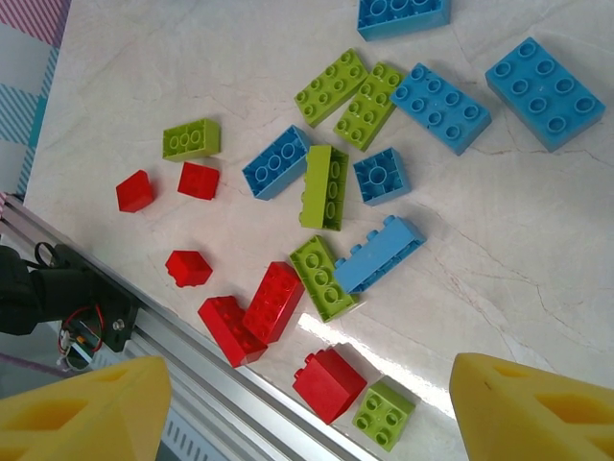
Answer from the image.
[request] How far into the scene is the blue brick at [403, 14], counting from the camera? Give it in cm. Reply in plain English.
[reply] Looking through the camera, the blue brick at [403, 14] is about 27.4 cm away.
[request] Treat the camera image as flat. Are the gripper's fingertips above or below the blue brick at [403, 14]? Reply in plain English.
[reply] The gripper's fingertips appear below the blue brick at [403, 14] in the camera image.
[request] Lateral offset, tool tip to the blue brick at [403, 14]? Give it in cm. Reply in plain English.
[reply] The lateral move that lines the hand up with the blue brick at [403, 14] is 7.1 cm to the right.
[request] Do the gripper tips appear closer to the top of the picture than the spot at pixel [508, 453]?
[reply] Yes.
